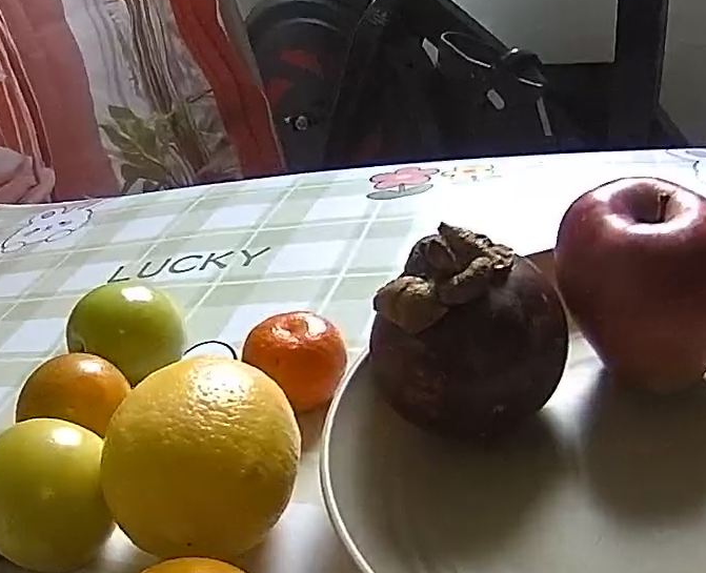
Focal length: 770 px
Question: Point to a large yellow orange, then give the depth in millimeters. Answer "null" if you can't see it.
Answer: (201, 455), 193mm

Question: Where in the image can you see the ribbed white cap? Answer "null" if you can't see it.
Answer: null

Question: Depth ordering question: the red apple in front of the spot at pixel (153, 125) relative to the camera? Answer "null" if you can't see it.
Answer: Yep

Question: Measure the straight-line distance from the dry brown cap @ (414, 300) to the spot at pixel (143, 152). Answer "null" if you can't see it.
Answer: Looks like 874mm.

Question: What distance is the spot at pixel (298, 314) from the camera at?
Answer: 275mm or so.

